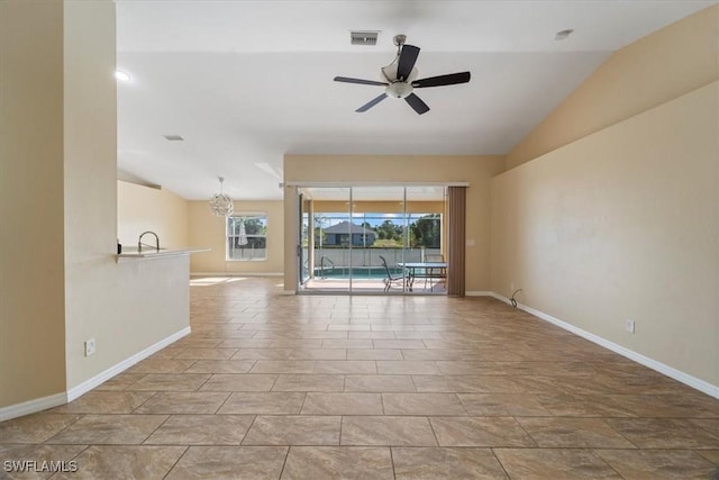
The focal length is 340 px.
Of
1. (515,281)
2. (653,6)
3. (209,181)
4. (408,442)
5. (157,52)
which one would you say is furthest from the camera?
(209,181)

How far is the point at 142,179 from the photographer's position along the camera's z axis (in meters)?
9.20

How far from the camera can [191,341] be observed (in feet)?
13.4

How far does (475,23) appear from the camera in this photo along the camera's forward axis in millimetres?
3553

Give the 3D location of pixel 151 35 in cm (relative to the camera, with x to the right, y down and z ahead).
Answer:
(-235, -230, 382)

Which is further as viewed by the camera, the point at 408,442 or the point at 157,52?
the point at 157,52

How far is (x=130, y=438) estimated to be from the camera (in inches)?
83.0

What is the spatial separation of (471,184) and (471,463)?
6108 millimetres

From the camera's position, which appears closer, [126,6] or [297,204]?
[126,6]

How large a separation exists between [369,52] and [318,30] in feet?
2.59

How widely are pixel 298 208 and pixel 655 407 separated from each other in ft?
20.2

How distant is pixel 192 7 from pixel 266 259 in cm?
833

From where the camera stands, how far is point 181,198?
10672 millimetres

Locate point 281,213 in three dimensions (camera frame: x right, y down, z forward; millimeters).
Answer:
(-2516, -869, 10930)

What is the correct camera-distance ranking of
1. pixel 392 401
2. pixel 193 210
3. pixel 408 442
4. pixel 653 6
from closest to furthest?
pixel 408 442 < pixel 392 401 < pixel 653 6 < pixel 193 210

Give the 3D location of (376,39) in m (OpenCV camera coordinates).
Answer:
(0.20, -2.28, 3.87)

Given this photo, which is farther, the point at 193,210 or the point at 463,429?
the point at 193,210

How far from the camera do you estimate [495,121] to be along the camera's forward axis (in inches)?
233

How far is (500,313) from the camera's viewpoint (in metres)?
5.64

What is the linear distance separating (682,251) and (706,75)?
172 centimetres

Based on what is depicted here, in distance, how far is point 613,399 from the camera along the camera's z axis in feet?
8.67

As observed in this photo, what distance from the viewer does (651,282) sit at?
10.9 ft

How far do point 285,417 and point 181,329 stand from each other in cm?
254
